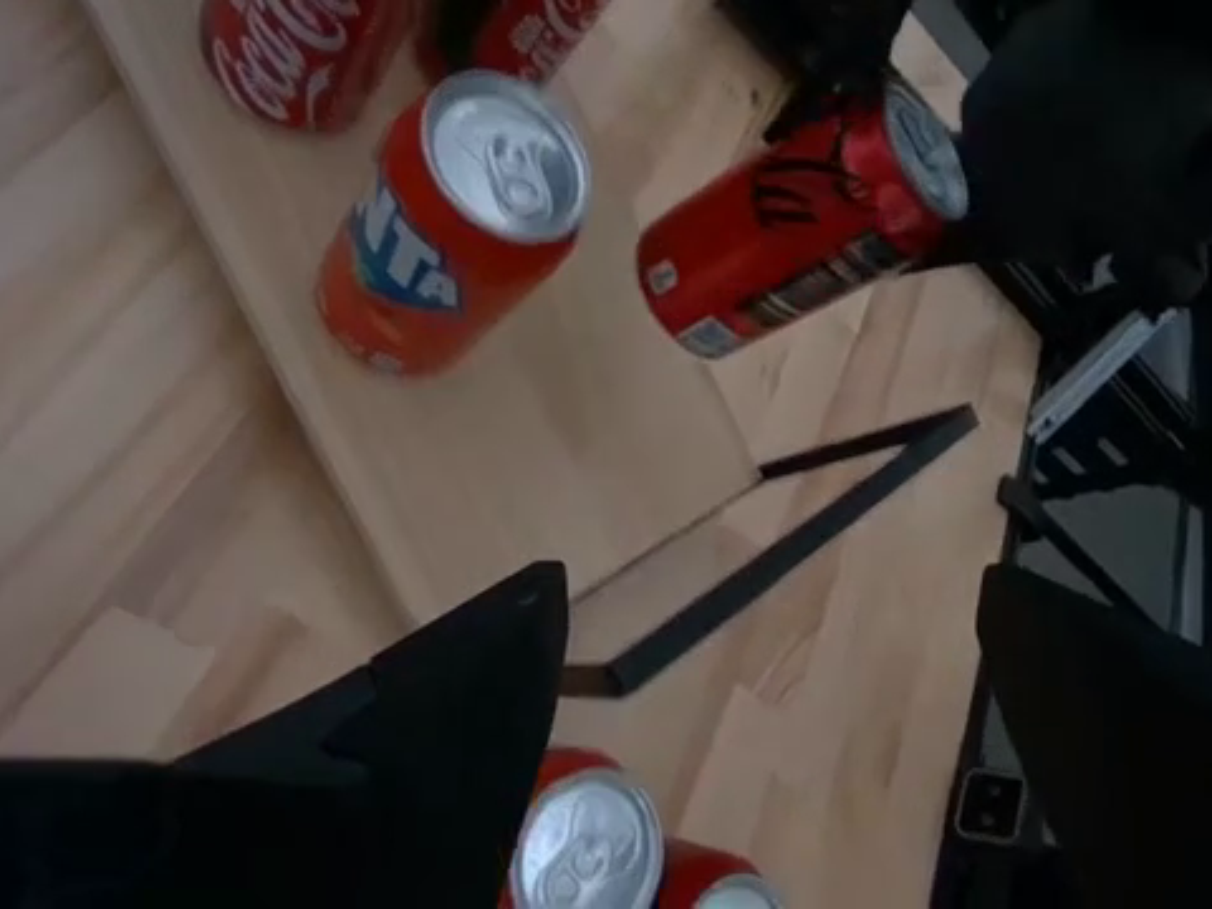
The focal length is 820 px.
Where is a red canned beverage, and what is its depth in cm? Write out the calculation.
Location: (299, 51)
Edges: (210, 65), (385, 65)
Apparent size = 385 − 210 = 175 px
True size ≈ 6.6 cm
Distance = focal length × true size / apparent size = 820 × 6.6 / 175 = 30.9 cm
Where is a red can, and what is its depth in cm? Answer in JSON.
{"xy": [718, 872], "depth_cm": 29.4}
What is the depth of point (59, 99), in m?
0.32
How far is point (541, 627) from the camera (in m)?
0.09
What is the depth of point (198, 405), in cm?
32.7
